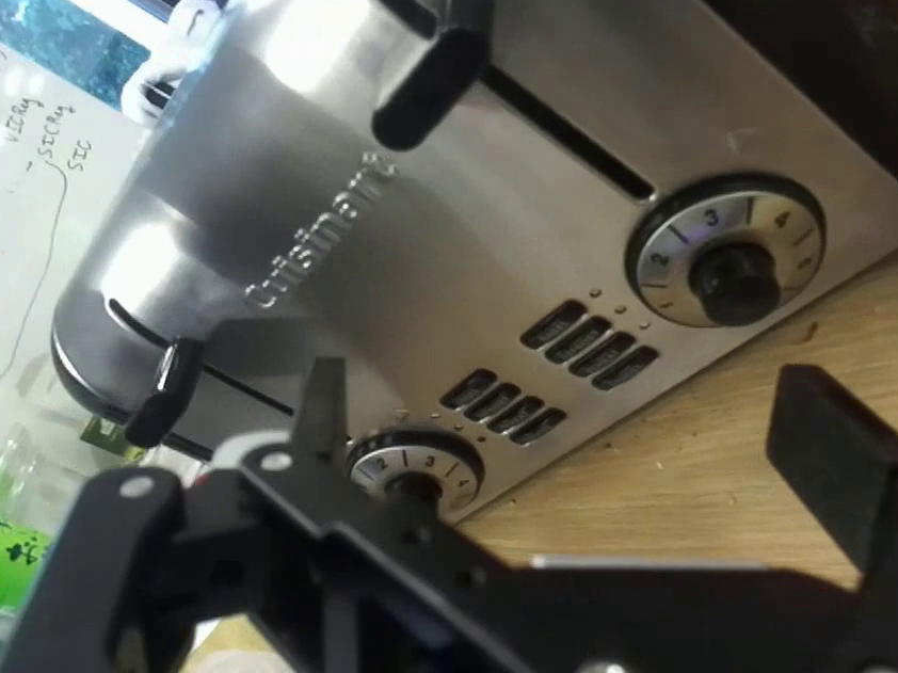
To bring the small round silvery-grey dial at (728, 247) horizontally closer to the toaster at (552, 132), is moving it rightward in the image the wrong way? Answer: yes
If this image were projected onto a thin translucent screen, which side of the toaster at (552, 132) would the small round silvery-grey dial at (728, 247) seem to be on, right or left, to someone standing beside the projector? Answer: right
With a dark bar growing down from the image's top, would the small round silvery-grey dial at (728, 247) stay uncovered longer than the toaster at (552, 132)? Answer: yes
